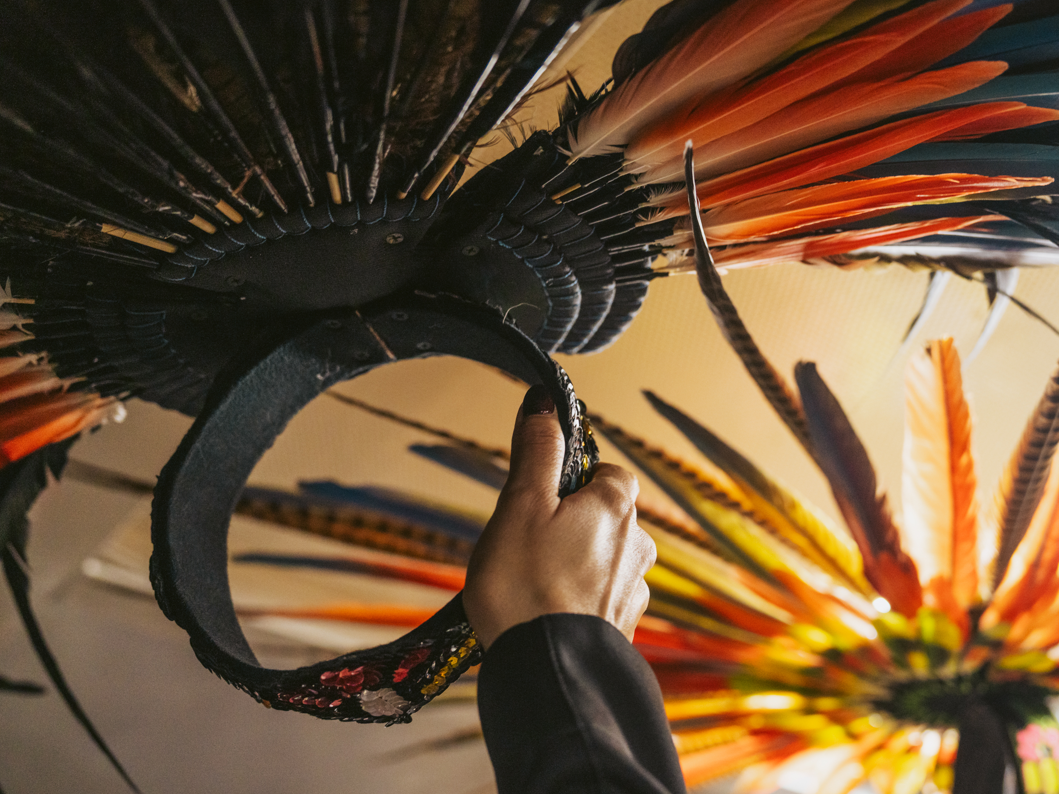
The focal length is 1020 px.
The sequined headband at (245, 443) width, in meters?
0.174

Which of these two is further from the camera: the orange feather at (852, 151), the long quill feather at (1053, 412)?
long quill feather

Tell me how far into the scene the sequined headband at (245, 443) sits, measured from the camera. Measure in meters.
0.516

